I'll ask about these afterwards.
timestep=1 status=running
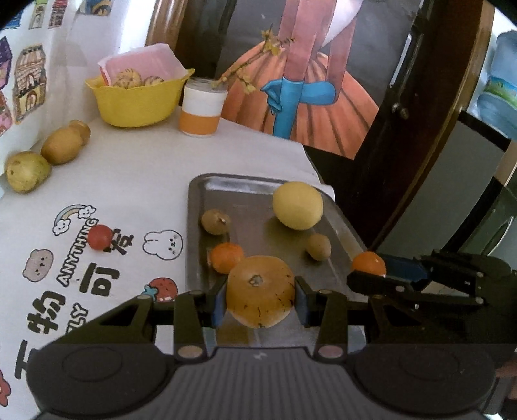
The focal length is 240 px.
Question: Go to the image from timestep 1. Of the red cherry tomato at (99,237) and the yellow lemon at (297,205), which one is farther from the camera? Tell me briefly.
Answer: Farther: the yellow lemon

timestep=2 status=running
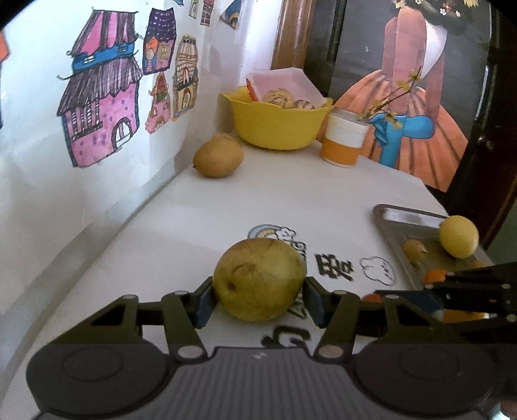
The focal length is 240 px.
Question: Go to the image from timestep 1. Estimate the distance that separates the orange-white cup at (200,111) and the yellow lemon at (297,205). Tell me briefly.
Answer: Around 10.6 inches.

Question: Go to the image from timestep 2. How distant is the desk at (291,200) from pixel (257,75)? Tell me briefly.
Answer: roughly 9.4 inches

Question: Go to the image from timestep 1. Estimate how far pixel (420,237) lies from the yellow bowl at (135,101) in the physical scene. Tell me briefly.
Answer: About 33.8 inches apart.

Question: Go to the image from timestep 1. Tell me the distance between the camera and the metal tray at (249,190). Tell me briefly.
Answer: 12.8 inches or so.

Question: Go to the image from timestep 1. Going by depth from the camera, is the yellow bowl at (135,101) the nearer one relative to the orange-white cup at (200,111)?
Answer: Yes.

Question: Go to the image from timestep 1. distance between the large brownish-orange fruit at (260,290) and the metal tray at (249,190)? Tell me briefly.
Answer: Somewhere around 8.3 inches.

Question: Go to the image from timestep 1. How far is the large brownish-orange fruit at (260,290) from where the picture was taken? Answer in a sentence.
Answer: It's roughly 5.2 inches from the lens.

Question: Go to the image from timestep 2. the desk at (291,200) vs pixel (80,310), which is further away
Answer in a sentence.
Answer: I think the desk at (291,200).

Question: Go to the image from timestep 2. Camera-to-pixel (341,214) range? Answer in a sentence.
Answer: That's 11.4 inches.

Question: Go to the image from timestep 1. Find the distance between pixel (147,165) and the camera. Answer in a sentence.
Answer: I'd say 12.2 inches.

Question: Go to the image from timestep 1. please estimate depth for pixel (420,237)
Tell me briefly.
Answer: 26.4 inches from the camera.

